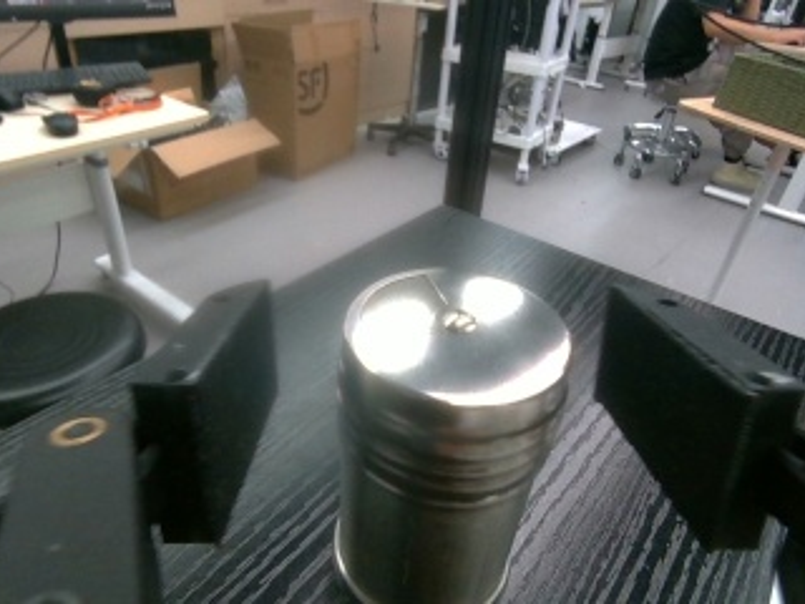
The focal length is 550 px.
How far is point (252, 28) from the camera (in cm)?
219.6
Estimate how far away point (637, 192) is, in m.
2.675
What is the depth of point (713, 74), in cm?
244.8
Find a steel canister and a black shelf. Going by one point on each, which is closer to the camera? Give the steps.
Steel canister: pixel (451, 436), depth: about 8.2 cm
Black shelf: pixel (582, 298), depth: about 25.3 cm
Compare the depths: 8.2 < 25.3
Closer: steel canister
